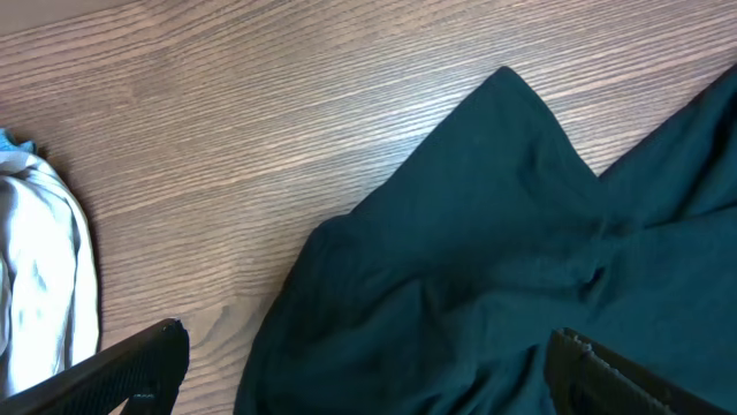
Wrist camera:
From where the picture was taken, the fabric at (502,247) is about 274 millimetres away.
To center on the fabric at (502,247), the arm must translate right.
